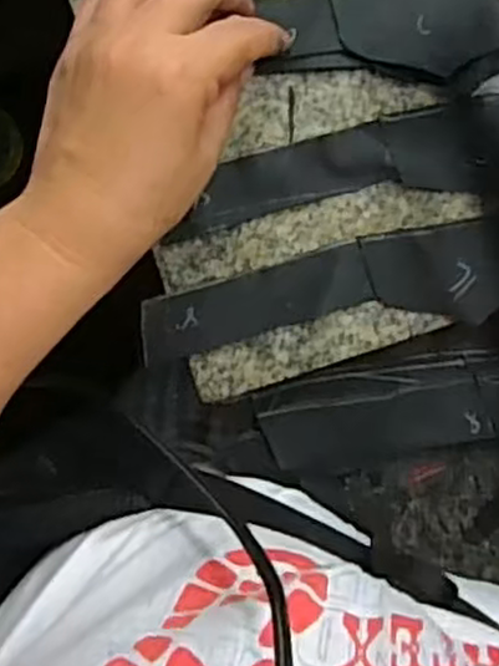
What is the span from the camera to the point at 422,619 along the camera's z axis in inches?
12.40

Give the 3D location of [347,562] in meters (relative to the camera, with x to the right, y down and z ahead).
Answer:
(0.039, 0.088, 0.351)

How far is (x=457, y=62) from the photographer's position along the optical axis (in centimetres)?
36.7

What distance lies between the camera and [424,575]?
36.0 centimetres

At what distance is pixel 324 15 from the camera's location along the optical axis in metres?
0.36

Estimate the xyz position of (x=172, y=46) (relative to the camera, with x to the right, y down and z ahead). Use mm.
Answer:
(-29, -107, 307)

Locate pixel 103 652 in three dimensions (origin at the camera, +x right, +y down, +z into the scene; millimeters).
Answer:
(-45, 98, 282)

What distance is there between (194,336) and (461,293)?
0.12 meters

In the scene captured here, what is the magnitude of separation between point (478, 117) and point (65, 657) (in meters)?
0.27

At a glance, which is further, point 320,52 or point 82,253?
point 320,52

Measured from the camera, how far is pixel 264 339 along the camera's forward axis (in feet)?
1.29

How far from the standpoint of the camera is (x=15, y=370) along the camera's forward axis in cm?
32.2

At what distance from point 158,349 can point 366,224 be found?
0.11m

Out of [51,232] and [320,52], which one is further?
[320,52]

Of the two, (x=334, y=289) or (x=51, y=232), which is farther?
(x=334, y=289)

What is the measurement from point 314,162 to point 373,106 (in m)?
0.04

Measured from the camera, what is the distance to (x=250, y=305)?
0.39m

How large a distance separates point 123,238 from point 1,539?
157mm

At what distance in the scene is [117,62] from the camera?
308 millimetres

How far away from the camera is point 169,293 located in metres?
0.39

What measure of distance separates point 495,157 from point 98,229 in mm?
182
